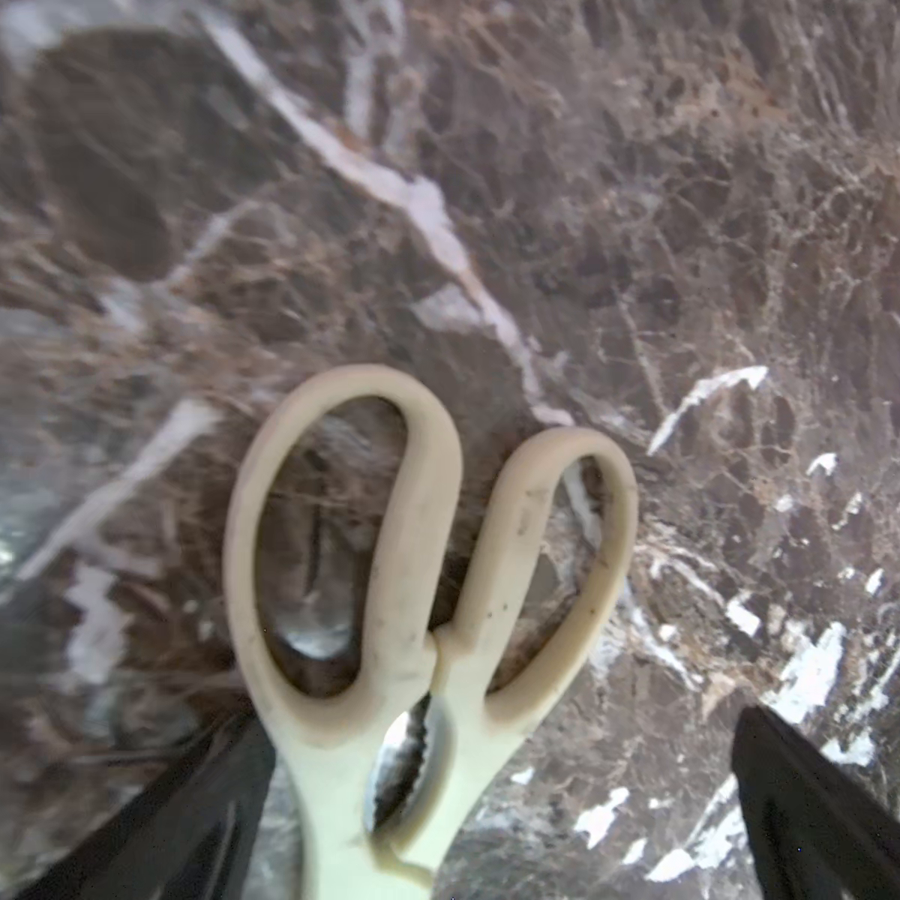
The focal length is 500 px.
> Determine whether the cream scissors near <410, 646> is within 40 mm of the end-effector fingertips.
yes
